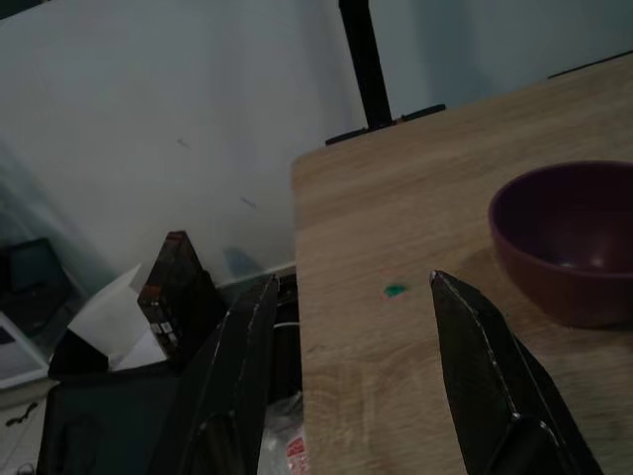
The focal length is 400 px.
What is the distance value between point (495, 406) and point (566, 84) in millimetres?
516

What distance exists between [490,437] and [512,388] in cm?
1.1

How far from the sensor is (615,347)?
0.211 m

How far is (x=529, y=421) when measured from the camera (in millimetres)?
65

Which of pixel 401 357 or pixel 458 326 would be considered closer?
pixel 458 326

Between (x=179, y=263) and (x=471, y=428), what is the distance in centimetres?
104.9

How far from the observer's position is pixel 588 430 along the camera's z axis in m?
0.185

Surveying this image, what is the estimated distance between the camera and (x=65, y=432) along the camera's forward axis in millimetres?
1023

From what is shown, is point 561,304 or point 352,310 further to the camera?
point 352,310

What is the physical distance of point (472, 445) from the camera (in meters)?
0.079

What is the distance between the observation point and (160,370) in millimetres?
997

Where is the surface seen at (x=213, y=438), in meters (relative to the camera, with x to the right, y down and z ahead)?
(-0.018, 0.033, 0.065)

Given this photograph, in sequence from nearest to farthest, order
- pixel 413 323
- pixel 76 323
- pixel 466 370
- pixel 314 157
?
pixel 466 370, pixel 413 323, pixel 314 157, pixel 76 323

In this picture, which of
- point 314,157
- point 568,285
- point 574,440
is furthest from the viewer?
point 314,157

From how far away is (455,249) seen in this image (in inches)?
12.05

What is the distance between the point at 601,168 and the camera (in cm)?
23.5

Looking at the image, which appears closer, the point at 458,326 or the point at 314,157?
the point at 458,326

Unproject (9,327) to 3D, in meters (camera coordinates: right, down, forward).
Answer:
(-0.803, 0.243, 1.032)

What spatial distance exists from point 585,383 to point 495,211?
0.321ft

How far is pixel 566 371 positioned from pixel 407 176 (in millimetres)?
243

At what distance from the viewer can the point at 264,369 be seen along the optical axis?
0.090 meters

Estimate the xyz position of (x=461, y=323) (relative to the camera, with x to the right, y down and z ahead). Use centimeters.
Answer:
(3.0, 2.0, 8.9)
